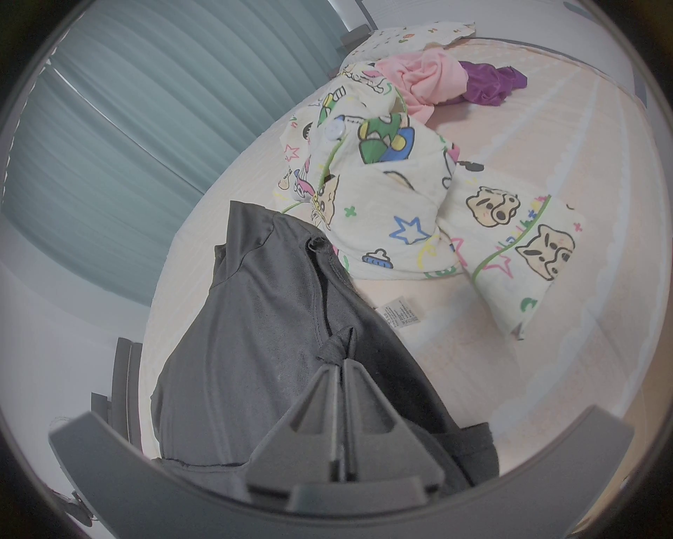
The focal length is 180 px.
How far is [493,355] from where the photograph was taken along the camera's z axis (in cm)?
8.2

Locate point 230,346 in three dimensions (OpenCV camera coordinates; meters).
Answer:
(-0.130, 0.093, 0.193)

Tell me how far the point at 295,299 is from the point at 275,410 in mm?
104

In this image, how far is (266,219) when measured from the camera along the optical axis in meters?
0.251

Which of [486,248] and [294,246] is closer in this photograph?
[486,248]

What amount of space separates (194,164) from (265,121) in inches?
24.52

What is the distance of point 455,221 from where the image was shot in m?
0.125

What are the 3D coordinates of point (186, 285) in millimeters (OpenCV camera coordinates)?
(-395, 41, 393)

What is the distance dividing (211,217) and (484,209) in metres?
0.691

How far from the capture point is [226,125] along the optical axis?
96.1 cm

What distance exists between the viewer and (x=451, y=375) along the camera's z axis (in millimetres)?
91

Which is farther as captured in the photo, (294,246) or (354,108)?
(294,246)

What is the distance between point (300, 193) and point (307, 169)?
0.031 meters

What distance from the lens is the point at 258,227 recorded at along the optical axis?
0.254 m

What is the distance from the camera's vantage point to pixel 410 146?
11.3cm

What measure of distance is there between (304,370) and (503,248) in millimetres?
175

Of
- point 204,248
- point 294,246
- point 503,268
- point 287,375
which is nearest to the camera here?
point 503,268

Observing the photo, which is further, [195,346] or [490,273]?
[195,346]

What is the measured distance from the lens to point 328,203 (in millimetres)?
122

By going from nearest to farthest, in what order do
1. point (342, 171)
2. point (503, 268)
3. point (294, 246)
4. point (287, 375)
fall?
point (503, 268)
point (342, 171)
point (287, 375)
point (294, 246)

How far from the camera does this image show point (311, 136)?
0.570 feet

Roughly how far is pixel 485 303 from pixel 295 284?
162 mm

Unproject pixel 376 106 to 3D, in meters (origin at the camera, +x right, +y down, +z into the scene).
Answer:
(0.037, -0.152, 0.132)
